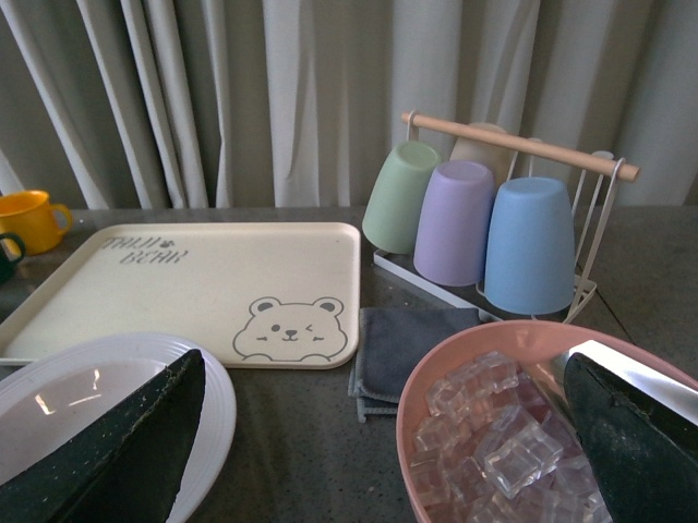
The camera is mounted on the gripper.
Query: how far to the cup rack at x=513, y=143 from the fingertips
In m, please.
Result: ~0.401 m
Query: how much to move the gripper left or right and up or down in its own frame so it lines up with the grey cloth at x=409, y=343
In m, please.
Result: 0.049 m right; 0.201 m down
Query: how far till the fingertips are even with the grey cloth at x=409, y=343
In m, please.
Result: ~0.246 m
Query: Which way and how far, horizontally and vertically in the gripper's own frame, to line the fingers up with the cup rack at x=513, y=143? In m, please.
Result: 0.157 m right; 0.041 m down
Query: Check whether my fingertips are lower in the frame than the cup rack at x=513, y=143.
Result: yes
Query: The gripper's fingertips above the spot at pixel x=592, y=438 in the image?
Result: yes
